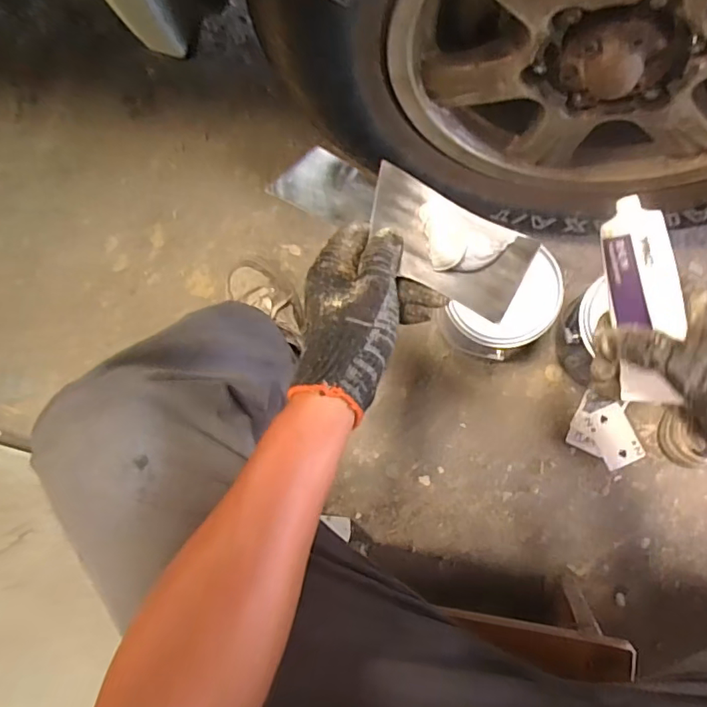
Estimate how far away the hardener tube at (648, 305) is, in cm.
35.5
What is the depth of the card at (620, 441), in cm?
77.2
